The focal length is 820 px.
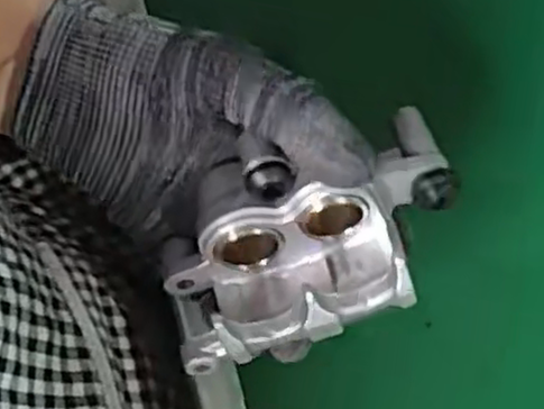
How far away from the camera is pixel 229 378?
339mm

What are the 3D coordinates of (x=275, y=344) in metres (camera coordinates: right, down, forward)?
(0.001, 0.050, 0.293)

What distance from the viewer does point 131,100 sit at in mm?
280

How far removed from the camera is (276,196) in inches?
11.11

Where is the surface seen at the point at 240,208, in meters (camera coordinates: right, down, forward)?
(-0.011, 0.002, 0.285)

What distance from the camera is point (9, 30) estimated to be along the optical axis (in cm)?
29.4

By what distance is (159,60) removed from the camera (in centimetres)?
27.3

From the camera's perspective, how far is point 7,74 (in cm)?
29.9

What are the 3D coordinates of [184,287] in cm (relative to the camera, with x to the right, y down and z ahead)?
(-3.3, 3.2, 31.3)

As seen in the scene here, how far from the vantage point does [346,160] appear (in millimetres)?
265

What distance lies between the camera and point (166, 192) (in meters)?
0.31

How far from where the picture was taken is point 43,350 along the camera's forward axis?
1.011 feet
